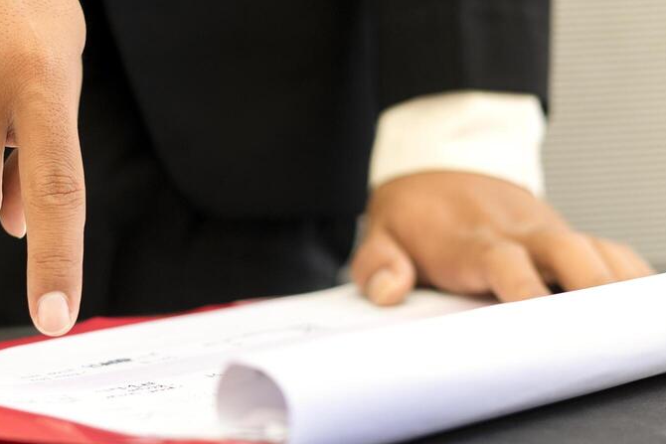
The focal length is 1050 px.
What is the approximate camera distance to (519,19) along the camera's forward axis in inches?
32.0

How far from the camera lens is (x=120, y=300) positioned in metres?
0.91

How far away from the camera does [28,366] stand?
0.47m

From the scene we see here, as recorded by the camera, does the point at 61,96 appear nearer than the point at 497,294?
Yes

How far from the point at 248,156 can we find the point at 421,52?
16cm

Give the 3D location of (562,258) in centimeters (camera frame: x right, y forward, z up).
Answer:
(13, 63, -2)

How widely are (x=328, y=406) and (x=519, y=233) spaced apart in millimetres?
368

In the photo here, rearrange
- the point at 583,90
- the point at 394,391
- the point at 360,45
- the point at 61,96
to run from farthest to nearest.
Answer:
1. the point at 583,90
2. the point at 360,45
3. the point at 61,96
4. the point at 394,391

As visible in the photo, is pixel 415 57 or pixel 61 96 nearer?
pixel 61 96

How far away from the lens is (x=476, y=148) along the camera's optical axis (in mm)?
771

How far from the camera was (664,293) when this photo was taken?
18.5 inches

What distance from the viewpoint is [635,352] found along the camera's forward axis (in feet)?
1.45

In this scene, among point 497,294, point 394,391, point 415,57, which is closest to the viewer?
point 394,391

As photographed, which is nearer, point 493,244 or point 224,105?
point 493,244

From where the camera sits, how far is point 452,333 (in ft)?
1.29

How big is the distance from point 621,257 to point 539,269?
5cm

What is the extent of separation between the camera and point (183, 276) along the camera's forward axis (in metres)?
0.91

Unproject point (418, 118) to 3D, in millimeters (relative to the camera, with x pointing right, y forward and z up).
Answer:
(63, 790, 76)

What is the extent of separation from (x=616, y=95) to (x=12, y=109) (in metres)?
1.13

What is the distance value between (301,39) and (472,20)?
0.16m

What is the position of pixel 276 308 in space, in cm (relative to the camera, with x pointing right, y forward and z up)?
(-3, 62, -5)

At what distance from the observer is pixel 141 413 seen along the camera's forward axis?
0.37 meters

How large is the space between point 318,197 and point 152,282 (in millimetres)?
163
